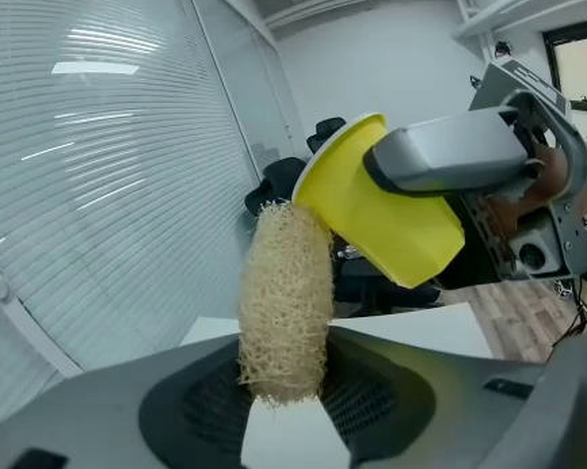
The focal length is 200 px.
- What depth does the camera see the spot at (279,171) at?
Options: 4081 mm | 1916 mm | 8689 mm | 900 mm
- 900 mm
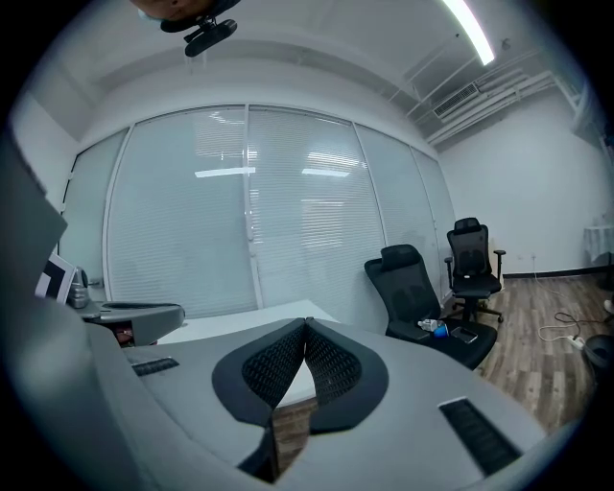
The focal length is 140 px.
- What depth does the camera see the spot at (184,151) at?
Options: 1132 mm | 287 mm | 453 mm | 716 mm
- 716 mm
